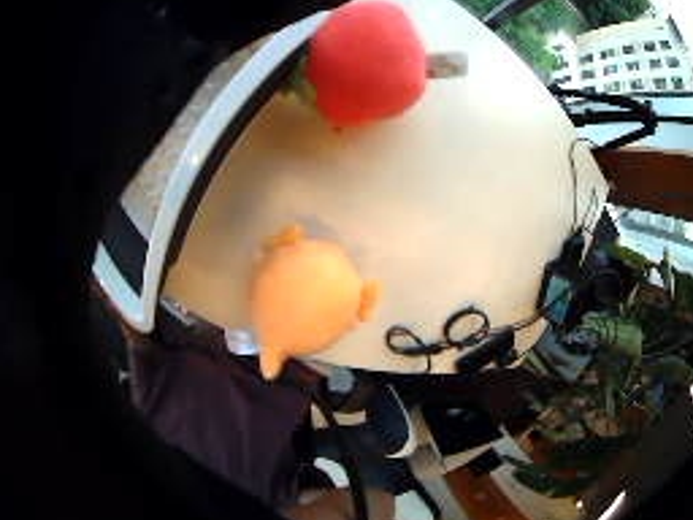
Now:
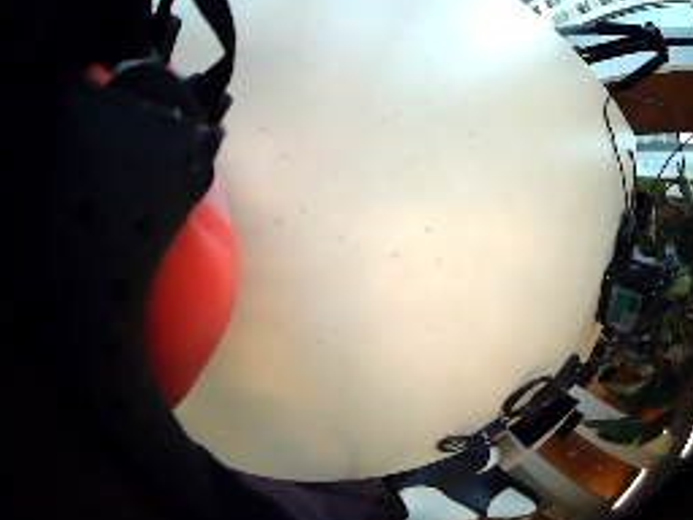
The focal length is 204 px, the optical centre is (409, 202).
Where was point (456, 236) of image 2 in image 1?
[457, 159]
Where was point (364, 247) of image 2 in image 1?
[417, 143]
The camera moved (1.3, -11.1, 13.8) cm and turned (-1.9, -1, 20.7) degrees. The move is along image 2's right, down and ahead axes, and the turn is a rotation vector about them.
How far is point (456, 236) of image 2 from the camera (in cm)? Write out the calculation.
In image 1: (457, 159)
Lens distortion: small
Corrected for the turn = (457, 159) rotated by (1.9, 1, -20.7) degrees = (441, 137)
Parallax in y = 137 - 236 = -99 px
Pixels from centre = 137 - 202 = -65 px
Depth = (focal length * move down - pixels from centre * move ahead) / parallax = (204 * (-11.1) - (-65) * 13.8) / (-99) = (-2264.4 - (-897)) / (-99) = -1367.4 / (-99) = 13.8 cm
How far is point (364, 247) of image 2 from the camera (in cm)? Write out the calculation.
In image 1: (417, 143)
Lens distortion: small
Corrected for the turn = (417, 143) rotated by (1.9, 1, -20.7) degrees = (398, 136)
Parallax in y = 136 - 247 = -111 px
Pixels from centre = 136 - 202 = -66 px
Depth = (focal length * move down - pixels from centre * move ahead) / parallax = (204 * (-11.1) - (-66) * 13.8) / (-111) = (-2264.4 - (-910.8)) / (-111) = -1353.6 / (-111) = 12.2 cm
